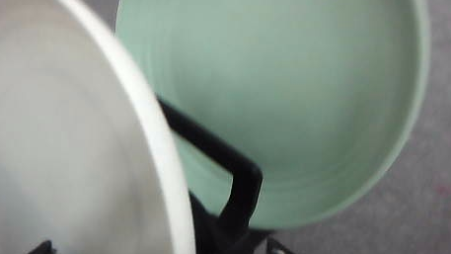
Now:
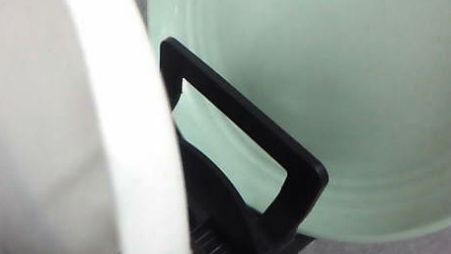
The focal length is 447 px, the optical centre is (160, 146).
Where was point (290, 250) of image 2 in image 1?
[246, 243]
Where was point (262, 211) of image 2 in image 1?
[218, 215]
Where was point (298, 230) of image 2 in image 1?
[249, 226]
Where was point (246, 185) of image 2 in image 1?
[205, 195]
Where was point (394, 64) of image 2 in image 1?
[303, 88]
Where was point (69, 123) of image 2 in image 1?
[62, 135]
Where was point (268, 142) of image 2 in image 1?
[217, 153]
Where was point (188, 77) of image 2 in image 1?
hidden
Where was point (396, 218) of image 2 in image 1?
[319, 203]
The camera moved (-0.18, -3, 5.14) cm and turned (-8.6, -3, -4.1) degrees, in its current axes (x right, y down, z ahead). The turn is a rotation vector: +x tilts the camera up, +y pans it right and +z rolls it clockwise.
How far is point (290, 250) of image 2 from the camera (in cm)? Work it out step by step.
In image 1: (246, 243)
Lens distortion: small
Corrected for the turn = (246, 243) rotated by (8.6, 3, 4.1) degrees = (264, 182)
Disparity in y = 182 - 250 = -68 px
Pixels from centre = 182 - 146 = 36 px
Depth = (focal length * move down - pixels from centre * move ahead) / disparity = (447 * (-3) - 36 * 5.14) / (-68) = (-1341 - 185.04) / (-68) = -1526.04 / (-68) = 22.4 cm
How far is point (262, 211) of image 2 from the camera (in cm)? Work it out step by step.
In image 1: (218, 215)
Lens distortion: small
Corrected for the turn = (218, 215) rotated by (8.6, 3, 4.1) degrees = (238, 152)
Disparity in y = 152 - 211 = -59 px
Pixels from centre = 152 - 146 = 6 px
Depth = (focal length * move down - pixels from centre * move ahead) / disparity = (447 * (-3) - 6 * 5.14) / (-59) = (-1341 - 30.84) / (-59) = -1371.84 / (-59) = 23.3 cm
